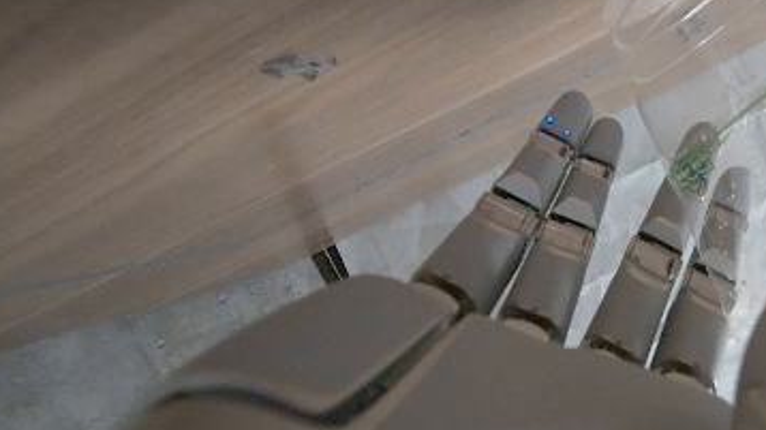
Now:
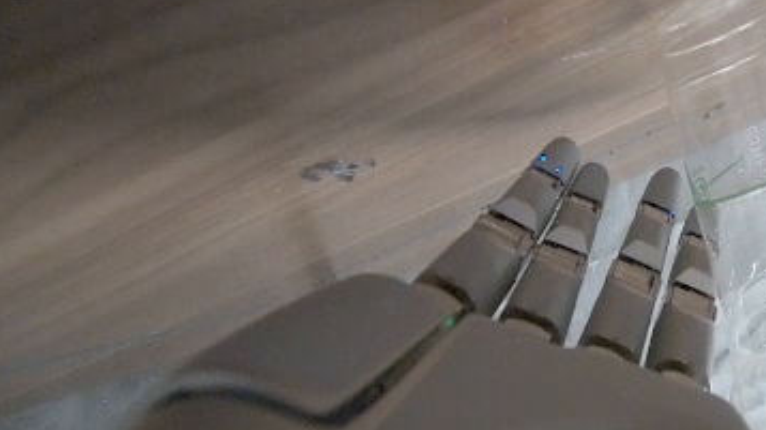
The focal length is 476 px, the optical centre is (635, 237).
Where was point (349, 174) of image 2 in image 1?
[313, 73]
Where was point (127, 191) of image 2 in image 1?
[86, 73]
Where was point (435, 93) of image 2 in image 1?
out of view
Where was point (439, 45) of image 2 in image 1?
out of view
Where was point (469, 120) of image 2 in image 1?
[429, 17]
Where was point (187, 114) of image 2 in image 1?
out of view
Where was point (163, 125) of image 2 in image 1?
out of view
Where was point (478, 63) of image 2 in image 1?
out of view
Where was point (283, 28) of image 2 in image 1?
out of view
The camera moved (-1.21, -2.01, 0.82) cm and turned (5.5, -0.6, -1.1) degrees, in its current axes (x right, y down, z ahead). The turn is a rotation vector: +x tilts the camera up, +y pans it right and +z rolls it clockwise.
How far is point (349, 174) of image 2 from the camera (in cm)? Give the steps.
Match in image 1: (313, 73)
Lens distortion: small, but non-square pixels can throw off triangulation
Estimated depth ≈ 17.9 cm
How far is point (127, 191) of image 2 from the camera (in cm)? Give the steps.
Match in image 1: (86, 73)
Lens distortion: small, but non-square pixels can throw off triangulation
Estimated depth ≈ 12.6 cm
